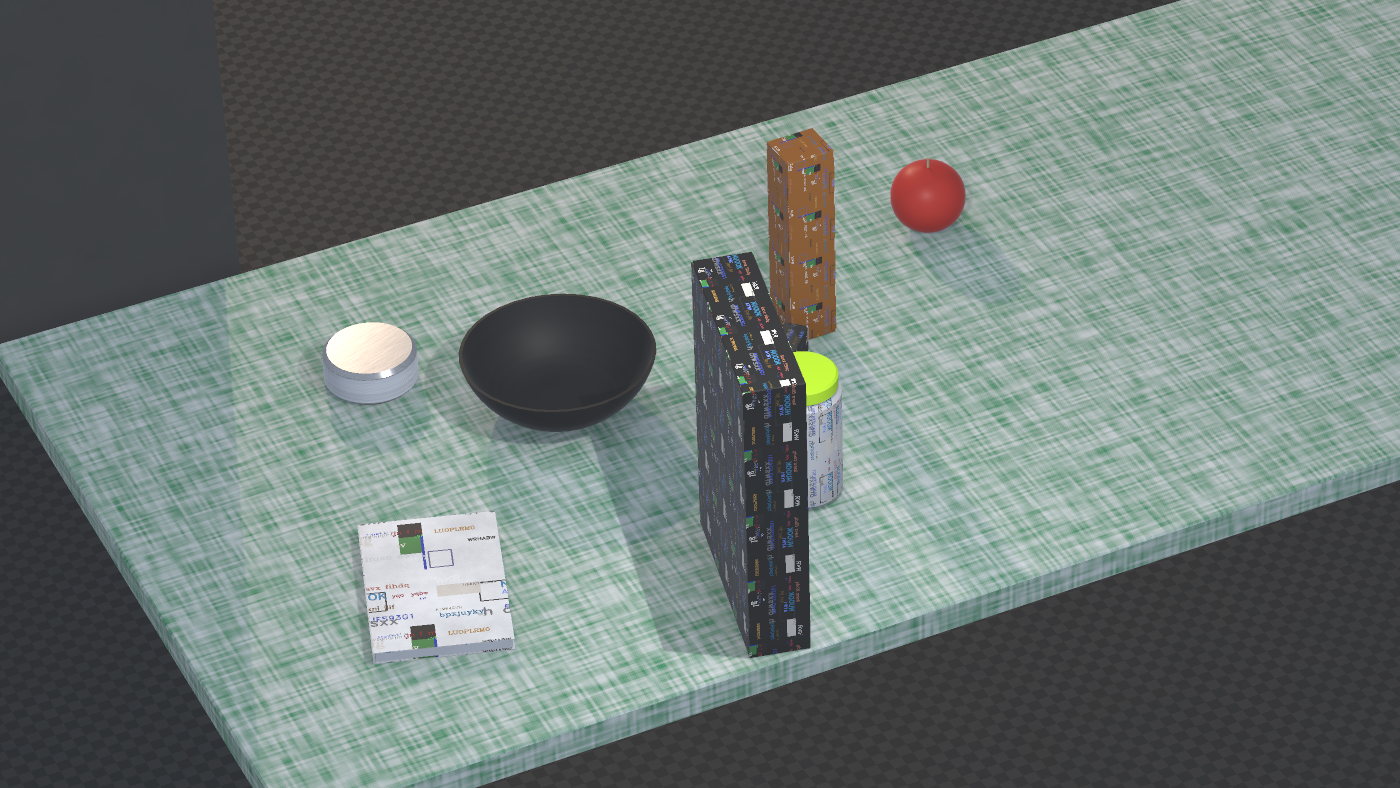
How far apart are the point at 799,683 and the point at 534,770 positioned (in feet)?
1.001

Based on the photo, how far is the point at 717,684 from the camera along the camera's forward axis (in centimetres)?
412.7

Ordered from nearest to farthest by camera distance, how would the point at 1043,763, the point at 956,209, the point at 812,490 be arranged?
the point at 812,490
the point at 956,209
the point at 1043,763

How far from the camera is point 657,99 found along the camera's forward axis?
612.3 centimetres

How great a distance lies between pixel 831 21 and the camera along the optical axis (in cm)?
625.2

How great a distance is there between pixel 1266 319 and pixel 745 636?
653mm

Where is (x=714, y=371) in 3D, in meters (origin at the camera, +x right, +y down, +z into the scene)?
(0.012, -0.019, 4.095)

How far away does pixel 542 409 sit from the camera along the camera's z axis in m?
4.421

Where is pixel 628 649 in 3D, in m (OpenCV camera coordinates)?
(-0.060, 0.214, 4.160)

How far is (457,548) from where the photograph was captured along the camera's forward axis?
4.254 meters

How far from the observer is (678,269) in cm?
459.2

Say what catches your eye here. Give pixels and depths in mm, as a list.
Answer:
- box (752, 453): 4017 mm
- can (370, 363): 4430 mm

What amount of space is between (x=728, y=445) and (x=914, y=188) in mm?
582

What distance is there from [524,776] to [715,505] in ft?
3.274

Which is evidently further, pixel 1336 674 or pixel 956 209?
pixel 1336 674

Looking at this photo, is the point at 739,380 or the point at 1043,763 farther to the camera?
the point at 1043,763

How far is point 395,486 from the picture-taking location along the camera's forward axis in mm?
4345

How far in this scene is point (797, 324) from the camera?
14.673ft
